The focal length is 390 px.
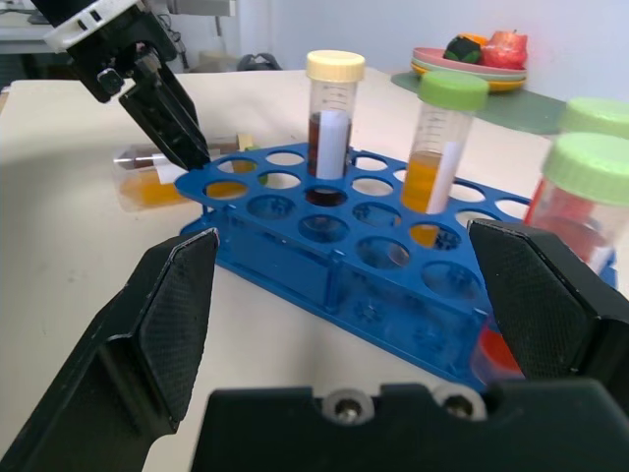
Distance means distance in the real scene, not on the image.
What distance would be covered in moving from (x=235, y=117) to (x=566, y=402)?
1.587ft

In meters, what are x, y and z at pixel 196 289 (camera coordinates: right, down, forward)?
(-0.025, 0.012, 0.086)

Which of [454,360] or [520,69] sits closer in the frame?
[454,360]

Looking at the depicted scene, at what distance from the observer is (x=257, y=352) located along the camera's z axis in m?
0.195

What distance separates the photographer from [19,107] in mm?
469

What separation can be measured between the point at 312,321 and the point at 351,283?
34mm

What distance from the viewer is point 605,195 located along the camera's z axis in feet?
0.402

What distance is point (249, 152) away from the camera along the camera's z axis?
0.282 metres

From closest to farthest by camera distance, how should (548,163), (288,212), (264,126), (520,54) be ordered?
1. (548,163)
2. (288,212)
3. (264,126)
4. (520,54)

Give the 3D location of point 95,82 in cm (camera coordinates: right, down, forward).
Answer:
(-12.7, -9.0, 22.8)

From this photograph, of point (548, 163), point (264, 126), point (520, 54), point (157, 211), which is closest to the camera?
point (548, 163)

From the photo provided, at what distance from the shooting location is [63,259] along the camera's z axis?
244 millimetres

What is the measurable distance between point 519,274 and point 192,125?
0.243m

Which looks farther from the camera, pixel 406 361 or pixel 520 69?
pixel 520 69

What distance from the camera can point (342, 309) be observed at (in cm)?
20.6

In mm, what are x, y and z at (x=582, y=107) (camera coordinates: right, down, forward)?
(123, -58, 174)

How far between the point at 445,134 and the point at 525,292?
0.146m

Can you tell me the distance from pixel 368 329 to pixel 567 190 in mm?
110

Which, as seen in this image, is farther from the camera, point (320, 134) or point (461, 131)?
point (320, 134)

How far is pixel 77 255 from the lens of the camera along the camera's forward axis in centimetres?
24.8

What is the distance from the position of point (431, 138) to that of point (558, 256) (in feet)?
0.484

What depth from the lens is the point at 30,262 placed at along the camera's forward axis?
0.240 meters

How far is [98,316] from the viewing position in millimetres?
63
